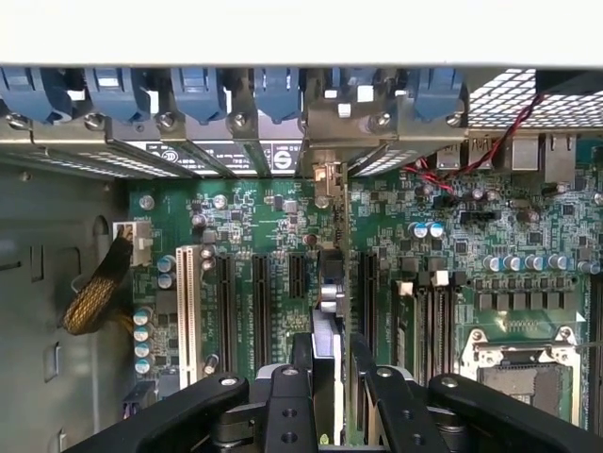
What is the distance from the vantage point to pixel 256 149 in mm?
126

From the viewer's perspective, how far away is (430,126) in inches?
4.18

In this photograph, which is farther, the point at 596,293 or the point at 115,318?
the point at 596,293

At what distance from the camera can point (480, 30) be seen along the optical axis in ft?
0.209

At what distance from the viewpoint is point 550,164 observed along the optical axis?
19.0 centimetres

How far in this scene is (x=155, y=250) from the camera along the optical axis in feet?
0.697

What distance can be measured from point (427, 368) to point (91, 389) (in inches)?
7.19

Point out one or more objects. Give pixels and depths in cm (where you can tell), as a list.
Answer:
- green motherboard [255, 212]: 21.4 cm
- gpu [329, 312]
- braided cable [95, 293]
- CPU socket [518, 369]: 22.2 cm

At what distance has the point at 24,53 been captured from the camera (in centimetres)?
6.0

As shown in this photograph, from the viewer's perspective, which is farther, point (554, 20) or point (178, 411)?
point (178, 411)

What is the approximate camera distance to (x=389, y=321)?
0.219 m

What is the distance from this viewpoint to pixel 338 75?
0.326ft

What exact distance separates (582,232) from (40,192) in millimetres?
286

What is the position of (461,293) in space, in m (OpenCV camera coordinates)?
(0.096, 0.038, 0.221)

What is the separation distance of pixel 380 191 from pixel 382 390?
140 mm

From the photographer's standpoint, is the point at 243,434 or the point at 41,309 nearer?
the point at 243,434

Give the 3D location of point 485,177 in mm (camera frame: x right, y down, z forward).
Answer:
(109, -31, 216)

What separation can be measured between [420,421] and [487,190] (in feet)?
0.555
